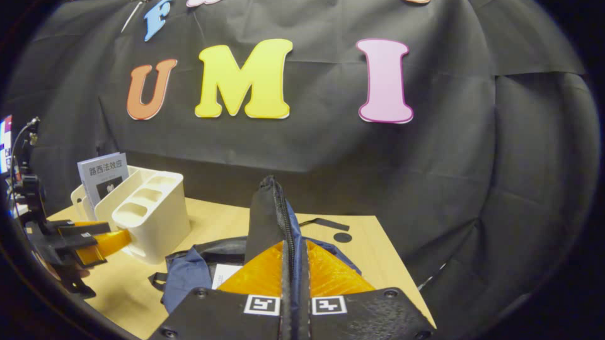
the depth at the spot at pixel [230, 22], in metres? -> 0.562 m.
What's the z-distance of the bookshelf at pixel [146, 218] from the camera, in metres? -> 0.331 m.
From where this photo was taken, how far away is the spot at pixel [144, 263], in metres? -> 0.347 m.
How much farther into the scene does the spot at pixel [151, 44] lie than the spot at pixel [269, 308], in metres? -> 0.556 m.
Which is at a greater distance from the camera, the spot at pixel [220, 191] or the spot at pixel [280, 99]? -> The spot at pixel [220, 191].
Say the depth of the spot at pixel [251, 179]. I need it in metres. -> 0.679 m.
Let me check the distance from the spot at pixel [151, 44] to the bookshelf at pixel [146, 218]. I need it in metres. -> 0.954 m.
